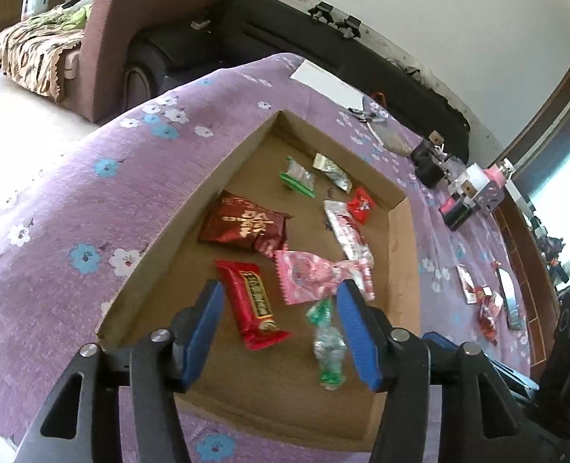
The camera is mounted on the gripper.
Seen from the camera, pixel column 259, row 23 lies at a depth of 113 centimeters.
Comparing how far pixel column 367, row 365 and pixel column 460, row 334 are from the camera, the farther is pixel column 460, row 334.
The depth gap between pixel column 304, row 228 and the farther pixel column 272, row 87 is 15 centimeters.
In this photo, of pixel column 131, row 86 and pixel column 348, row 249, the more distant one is pixel column 131, row 86.
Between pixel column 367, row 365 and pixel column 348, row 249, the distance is 17 centimeters.
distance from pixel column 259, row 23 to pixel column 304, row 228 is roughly 150 centimeters
